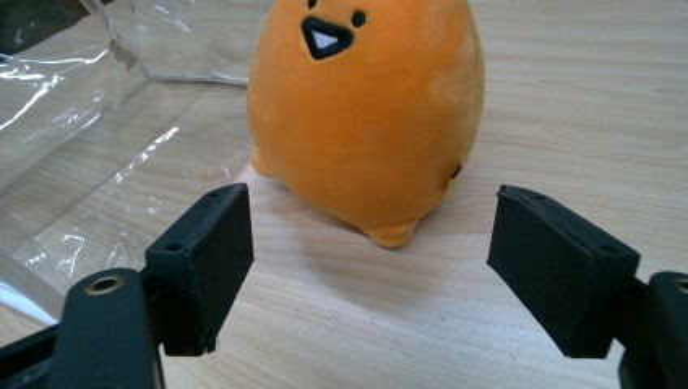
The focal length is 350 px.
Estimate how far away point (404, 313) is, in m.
0.17
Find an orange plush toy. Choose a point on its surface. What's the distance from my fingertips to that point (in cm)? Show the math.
Where the fingertips would meet: at (371, 214), depth ≈ 11.2 cm
Orange plush toy: at (365, 81), depth ≈ 13.2 cm
Forward = object depth - fingertip depth = 13.2 - 11.2 = 2.0 cm
Right of the fingertips ≈ 0.0 cm
Down from the fingertips ≈ -4.9 cm
Straight-line distance = √(forward² + right² + down²) = √(2.0² + 0.0² + (-4.9)²) = 5.3 cm
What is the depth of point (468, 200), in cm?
21.3
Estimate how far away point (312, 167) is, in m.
0.16
